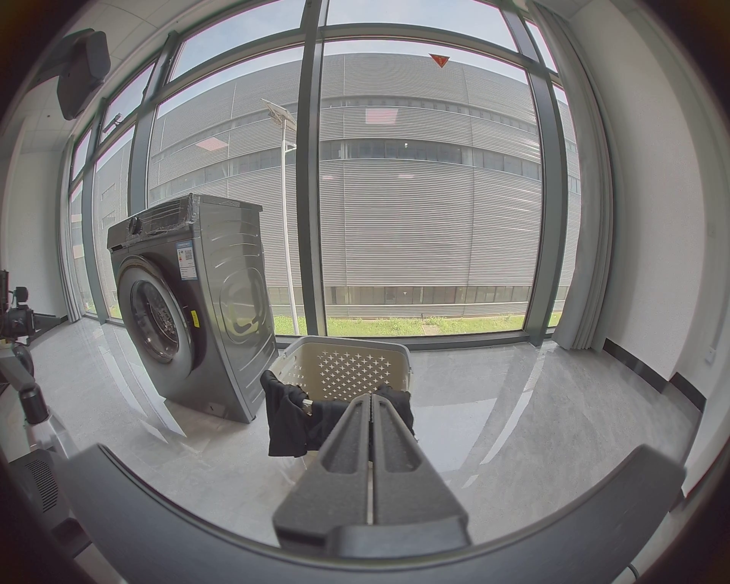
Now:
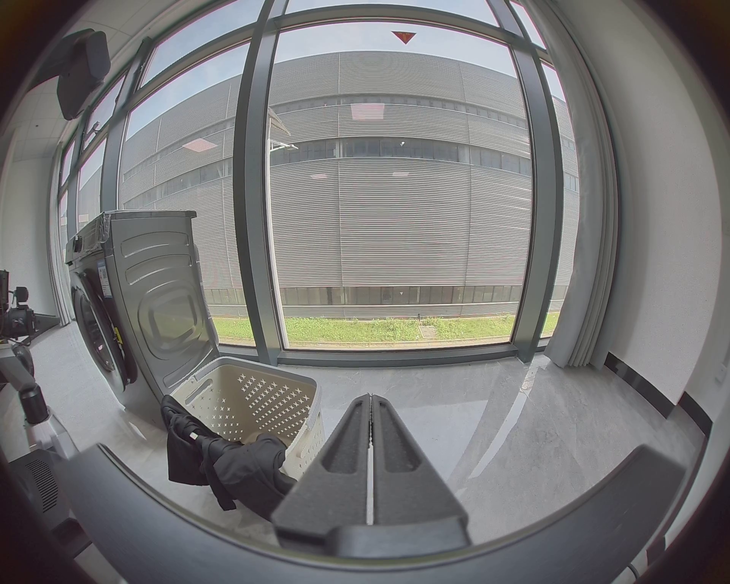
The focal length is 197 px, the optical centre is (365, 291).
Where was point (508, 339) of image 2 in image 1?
[520, 327]
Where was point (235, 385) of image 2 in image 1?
[314, 362]
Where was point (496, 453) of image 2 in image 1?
[524, 411]
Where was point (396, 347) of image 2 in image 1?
[428, 333]
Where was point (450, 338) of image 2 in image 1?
[473, 325]
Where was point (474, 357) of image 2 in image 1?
[493, 341]
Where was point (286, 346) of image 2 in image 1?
[329, 334]
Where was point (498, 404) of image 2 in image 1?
[518, 377]
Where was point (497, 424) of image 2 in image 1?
[520, 391]
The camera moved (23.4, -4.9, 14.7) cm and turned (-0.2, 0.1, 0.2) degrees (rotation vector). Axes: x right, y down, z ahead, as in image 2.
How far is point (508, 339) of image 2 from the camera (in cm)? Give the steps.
In image 1: (520, 327)
Lens distortion: too large to triangulate
Estimated depth ≈ 108.1 cm
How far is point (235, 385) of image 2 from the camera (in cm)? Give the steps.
In image 1: (314, 362)
Lens distortion: too large to triangulate
Estimated depth ≈ 53.1 cm
